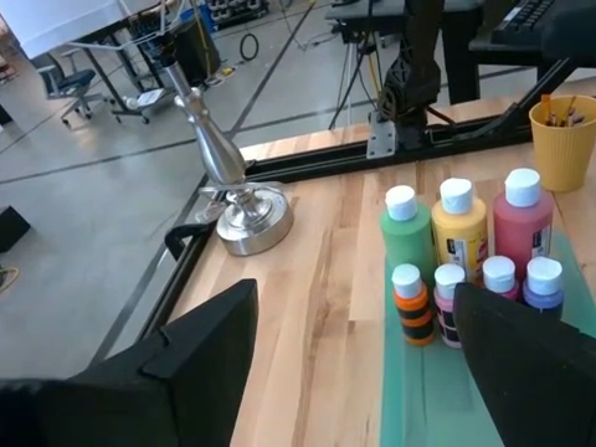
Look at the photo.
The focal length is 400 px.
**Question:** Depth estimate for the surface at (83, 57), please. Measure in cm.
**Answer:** roughly 511.8 cm

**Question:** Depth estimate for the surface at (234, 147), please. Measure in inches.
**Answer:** roughly 23.8 in

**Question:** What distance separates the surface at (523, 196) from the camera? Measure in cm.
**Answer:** roughly 32.9 cm

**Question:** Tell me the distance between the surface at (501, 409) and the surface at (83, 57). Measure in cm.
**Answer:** roughly 608.4 cm

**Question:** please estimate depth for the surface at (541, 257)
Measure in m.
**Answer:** roughly 0.339 m

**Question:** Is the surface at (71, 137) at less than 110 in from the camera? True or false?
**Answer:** false

